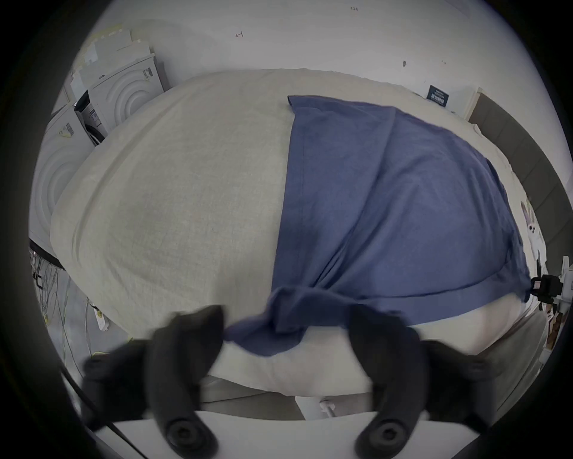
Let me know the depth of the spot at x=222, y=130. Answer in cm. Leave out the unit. 24.8
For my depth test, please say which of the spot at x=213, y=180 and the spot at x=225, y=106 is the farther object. spot at x=225, y=106
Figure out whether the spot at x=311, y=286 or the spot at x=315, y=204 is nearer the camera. spot at x=311, y=286
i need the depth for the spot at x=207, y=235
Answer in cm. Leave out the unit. 15.7
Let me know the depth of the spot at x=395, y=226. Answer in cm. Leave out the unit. 16.2
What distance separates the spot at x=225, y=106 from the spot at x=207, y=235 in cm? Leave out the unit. 32.9
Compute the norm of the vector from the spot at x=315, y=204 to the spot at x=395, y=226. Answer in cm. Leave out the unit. 9.3
